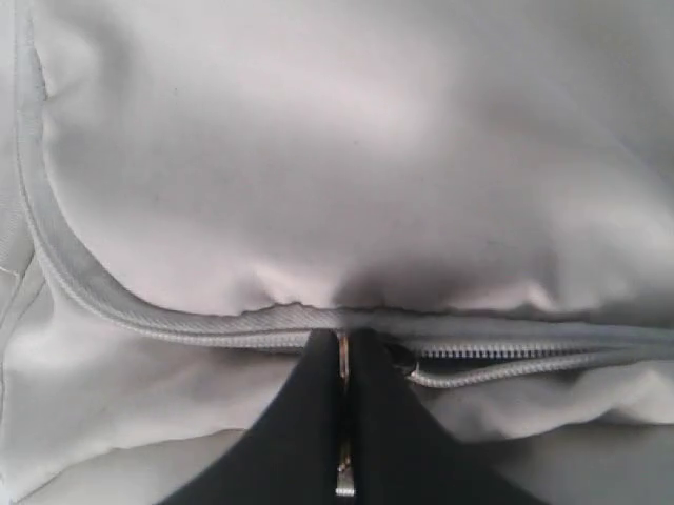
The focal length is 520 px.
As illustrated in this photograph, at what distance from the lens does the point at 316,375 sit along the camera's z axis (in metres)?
0.093

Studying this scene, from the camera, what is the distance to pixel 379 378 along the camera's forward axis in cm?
9.2

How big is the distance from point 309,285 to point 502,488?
8.0 cm

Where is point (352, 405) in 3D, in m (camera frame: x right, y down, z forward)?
(0.003, 0.032, 0.094)

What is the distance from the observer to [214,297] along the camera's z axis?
0.139 metres

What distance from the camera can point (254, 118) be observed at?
14.4 cm

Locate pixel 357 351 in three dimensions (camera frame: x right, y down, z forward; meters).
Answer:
(0.004, 0.024, 0.102)

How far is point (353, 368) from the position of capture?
0.319ft

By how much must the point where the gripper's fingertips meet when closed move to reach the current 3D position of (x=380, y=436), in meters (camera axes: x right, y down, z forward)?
(0.005, -0.002, -0.045)

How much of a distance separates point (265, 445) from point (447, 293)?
0.074m

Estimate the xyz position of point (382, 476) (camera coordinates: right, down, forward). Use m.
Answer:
(0.006, 0.031, 0.065)

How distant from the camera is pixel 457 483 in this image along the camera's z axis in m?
0.063

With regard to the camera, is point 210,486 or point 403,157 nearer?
point 210,486

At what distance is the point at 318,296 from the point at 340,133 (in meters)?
0.044

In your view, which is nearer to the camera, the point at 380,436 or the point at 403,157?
the point at 380,436

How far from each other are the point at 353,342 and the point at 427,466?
0.042 metres

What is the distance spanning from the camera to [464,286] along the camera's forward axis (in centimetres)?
13.3

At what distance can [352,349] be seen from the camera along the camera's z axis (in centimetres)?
10.4

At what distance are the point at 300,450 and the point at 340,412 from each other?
30 mm

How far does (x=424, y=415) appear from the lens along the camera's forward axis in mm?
81

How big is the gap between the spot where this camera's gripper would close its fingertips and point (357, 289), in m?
0.023

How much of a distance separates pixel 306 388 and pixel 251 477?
25 millimetres
